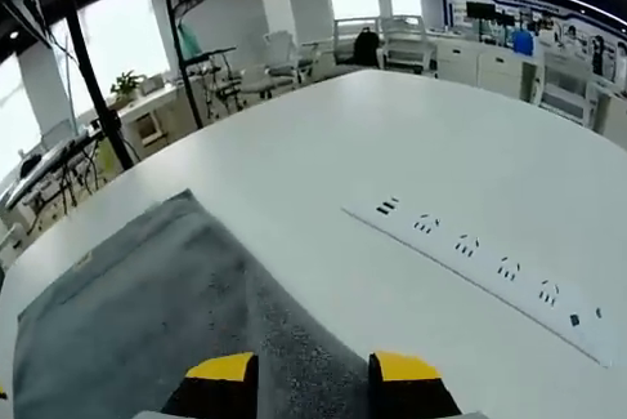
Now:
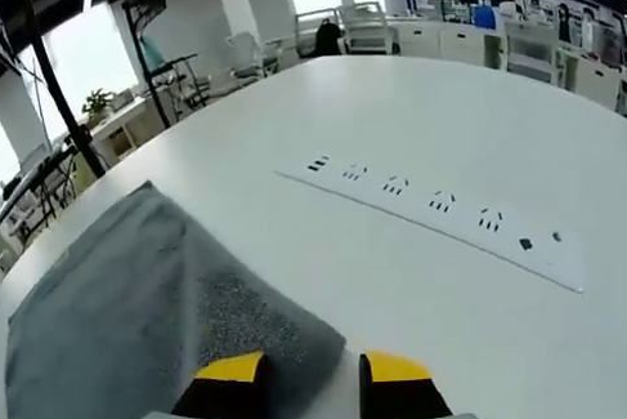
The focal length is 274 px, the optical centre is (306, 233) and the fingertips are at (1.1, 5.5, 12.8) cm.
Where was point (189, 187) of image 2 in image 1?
[222, 195]
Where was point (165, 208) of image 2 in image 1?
[207, 228]
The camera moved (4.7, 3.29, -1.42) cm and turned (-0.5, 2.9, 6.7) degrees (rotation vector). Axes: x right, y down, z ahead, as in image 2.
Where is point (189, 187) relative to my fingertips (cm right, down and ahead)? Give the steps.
Match in image 1: (222, 195)
Lens distortion: too large to triangulate
Depth by eye ~ 30.2 cm
Right of the camera ~ -13.8 cm
Down from the camera ~ -5.4 cm
From the fingertips = (right, down, depth) - fingertips = (-13.8, -5.4, 30.2) - (1.1, 5.5, 12.8) = (-14.9, -10.9, 17.4) cm
Is that point where the fingertips would close? no
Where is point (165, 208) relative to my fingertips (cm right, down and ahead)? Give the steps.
Match in image 1: (207, 228)
Lens distortion: too large to triangulate
Depth by eye ~ 27.8 cm
Right of the camera ~ -15.8 cm
Down from the camera ~ -2.8 cm
From the fingertips = (right, down, depth) - fingertips = (-15.8, -2.8, 27.8) - (1.1, 5.5, 12.8) = (-16.9, -8.3, 15.0) cm
Is that point where the fingertips would close? no
